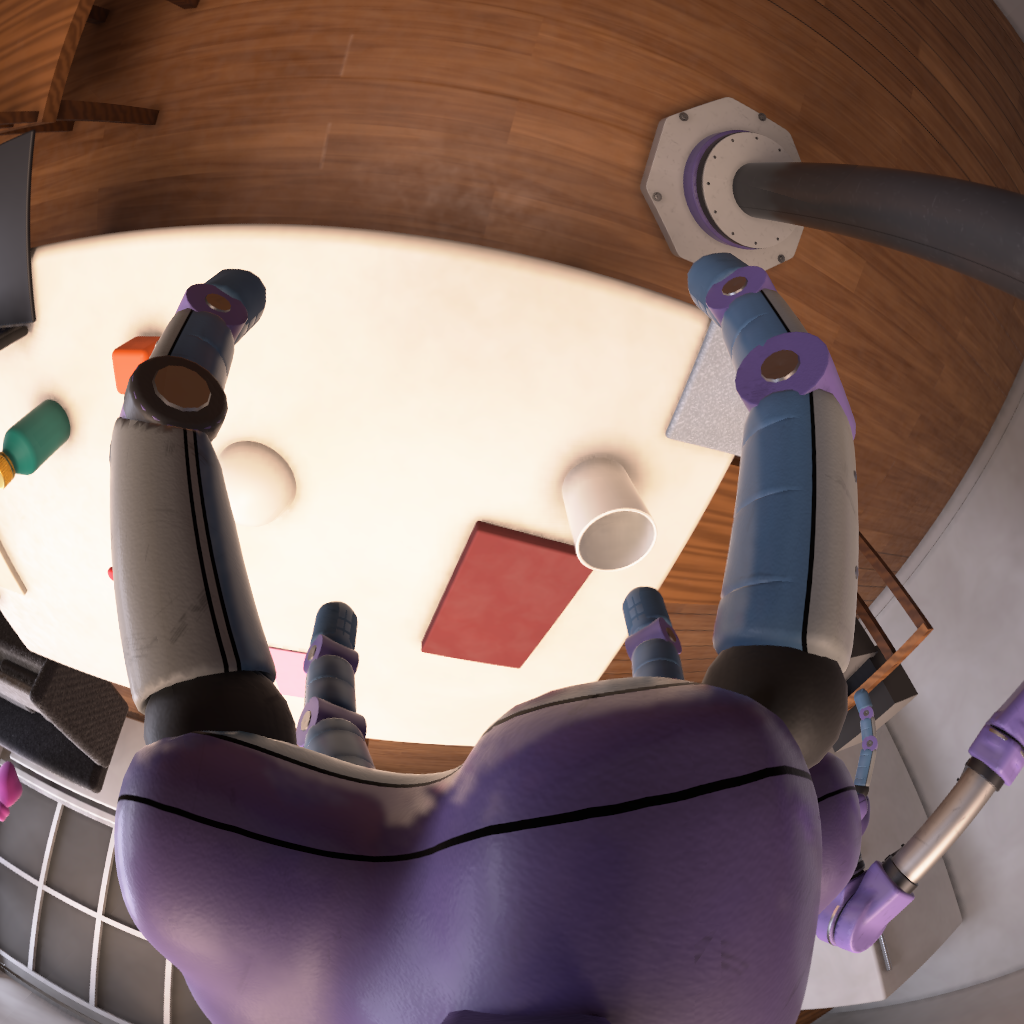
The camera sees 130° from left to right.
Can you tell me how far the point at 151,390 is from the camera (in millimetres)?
62

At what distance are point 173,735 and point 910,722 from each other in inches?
127.26

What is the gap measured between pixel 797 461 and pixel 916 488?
2.61m

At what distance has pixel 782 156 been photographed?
2.429ft

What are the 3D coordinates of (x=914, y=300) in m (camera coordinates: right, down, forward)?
(1.513, -0.795, 1.087)

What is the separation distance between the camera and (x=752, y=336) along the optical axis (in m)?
0.09

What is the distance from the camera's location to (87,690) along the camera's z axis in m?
1.57

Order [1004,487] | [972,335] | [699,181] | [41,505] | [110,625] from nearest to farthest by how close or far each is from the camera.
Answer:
[41,505]
[110,625]
[699,181]
[972,335]
[1004,487]

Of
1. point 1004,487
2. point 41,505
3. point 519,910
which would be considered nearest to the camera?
point 519,910

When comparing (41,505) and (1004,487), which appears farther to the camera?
(1004,487)

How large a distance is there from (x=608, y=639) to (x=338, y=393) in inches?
23.62

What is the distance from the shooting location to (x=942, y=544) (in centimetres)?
180.3

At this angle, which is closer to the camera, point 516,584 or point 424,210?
point 516,584

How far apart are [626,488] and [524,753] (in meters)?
0.47

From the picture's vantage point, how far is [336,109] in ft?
2.39

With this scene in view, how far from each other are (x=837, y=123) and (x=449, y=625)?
1.72 m

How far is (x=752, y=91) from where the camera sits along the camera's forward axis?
0.72 meters

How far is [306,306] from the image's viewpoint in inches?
15.46

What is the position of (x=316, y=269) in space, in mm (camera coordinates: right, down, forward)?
(-191, -237, 371)

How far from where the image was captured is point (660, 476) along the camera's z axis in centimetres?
56.4

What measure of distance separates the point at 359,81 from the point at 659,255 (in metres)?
0.91

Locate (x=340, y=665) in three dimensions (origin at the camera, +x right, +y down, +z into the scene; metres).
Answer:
(-0.073, 0.066, 0.177)

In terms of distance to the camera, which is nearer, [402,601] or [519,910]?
[519,910]
